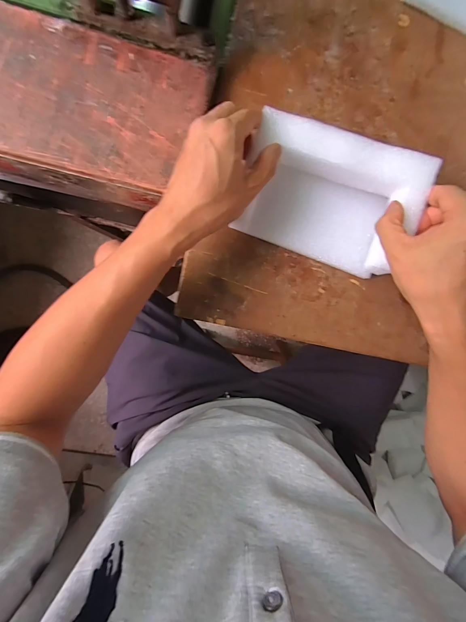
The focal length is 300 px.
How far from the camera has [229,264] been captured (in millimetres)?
358

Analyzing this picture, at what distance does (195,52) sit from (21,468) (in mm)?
411

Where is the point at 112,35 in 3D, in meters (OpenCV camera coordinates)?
(-0.124, -0.281, 0.310)

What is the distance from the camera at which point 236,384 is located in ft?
1.639

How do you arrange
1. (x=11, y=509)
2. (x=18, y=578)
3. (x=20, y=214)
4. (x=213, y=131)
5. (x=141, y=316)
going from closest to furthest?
(x=18, y=578) → (x=11, y=509) → (x=213, y=131) → (x=141, y=316) → (x=20, y=214)

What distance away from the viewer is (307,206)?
34.1cm

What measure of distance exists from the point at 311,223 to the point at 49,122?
29.6cm

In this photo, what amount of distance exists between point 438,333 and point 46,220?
51.93 inches

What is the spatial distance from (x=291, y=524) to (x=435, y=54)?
52.1cm

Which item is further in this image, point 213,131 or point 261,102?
point 261,102

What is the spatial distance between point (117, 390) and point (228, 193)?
1.199 feet

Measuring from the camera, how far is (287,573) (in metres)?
0.207

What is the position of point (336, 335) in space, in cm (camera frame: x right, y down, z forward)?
(12.6, 2.9, 36.8)

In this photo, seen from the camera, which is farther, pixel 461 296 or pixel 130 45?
pixel 130 45

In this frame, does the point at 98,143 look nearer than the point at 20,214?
Yes

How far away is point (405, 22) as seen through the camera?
0.352 meters

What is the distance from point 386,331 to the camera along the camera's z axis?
14.80 inches

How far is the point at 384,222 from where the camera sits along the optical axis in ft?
0.922

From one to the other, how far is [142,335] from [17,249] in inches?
37.99

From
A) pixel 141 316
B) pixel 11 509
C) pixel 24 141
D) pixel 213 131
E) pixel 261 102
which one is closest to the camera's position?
pixel 11 509

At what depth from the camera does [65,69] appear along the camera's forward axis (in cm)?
30.9

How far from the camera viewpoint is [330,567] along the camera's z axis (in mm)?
215

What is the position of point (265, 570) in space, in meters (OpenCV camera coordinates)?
(0.021, 0.172, 0.201)
